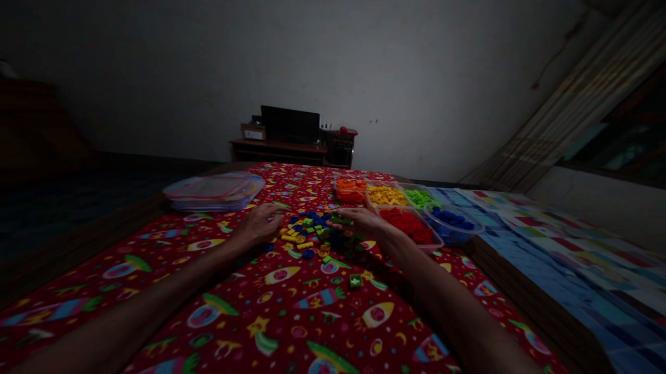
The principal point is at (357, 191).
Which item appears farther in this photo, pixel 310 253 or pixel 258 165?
pixel 258 165

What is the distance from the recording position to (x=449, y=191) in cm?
155.4

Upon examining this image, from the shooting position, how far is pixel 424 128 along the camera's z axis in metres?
1.903

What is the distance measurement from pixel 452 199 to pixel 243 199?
4.696 ft

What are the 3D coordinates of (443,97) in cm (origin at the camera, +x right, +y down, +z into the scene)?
(88.3, -129.1, 168.9)

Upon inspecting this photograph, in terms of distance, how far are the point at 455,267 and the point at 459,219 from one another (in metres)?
0.164

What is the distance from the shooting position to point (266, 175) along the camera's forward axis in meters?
0.655

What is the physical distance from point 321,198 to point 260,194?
0.184 meters

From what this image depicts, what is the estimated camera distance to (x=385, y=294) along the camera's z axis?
27.5cm

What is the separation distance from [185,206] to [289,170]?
1.306ft

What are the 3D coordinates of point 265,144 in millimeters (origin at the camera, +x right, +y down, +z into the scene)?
(-889, -599, 1567)

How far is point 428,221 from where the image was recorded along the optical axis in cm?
42.7

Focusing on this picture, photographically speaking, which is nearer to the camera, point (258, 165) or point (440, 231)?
point (440, 231)

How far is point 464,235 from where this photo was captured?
0.420m

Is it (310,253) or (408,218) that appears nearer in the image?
(310,253)

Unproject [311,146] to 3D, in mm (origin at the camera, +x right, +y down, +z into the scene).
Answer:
(-503, -655, 1771)

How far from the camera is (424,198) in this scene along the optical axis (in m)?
0.572

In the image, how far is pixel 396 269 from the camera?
320 millimetres

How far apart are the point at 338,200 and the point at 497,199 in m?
1.750

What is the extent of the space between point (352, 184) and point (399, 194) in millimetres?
176

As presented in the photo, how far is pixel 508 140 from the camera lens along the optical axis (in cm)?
202.5

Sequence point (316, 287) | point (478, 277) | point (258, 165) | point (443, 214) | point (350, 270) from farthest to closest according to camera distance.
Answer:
point (258, 165)
point (443, 214)
point (478, 277)
point (350, 270)
point (316, 287)

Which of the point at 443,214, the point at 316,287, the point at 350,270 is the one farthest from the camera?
the point at 443,214
